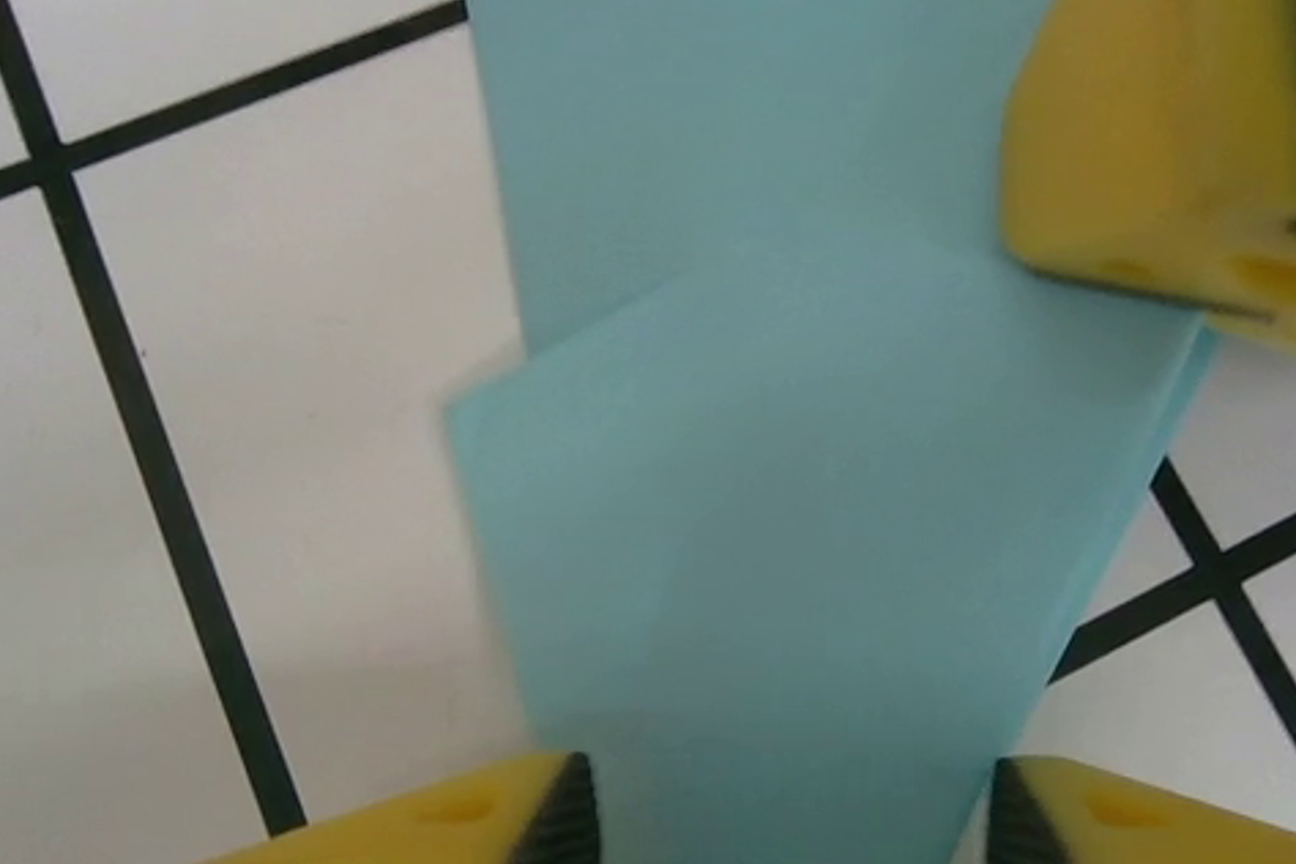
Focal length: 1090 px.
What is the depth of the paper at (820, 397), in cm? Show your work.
Physical span: about 8.5 cm
Endpoints: (449, 411), (1195, 383)
Span in pixels = sqrt((1195 - 449)^2 + (411 - 383)^2) = 747 px
Distance = focal length * physical span / span in pixels = 1090 * 8.5 / 747 = 12.4 cm
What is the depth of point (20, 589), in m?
0.11
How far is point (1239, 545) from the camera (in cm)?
12.1
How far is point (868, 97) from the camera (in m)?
0.13
